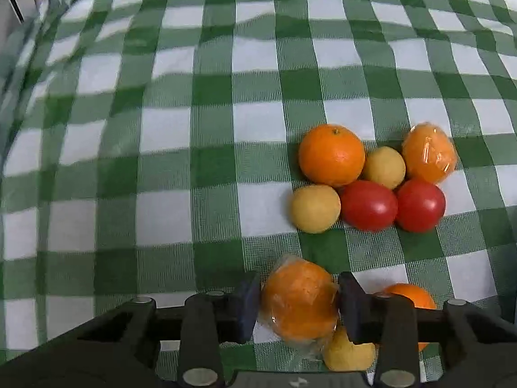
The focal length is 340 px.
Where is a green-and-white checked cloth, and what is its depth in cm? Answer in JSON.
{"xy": [206, 30], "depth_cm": 23.8}
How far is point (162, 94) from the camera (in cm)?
21.2
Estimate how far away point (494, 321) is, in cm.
7.8
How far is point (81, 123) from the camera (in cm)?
19.6
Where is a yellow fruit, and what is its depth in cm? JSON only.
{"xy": [314, 205], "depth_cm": 18.3}
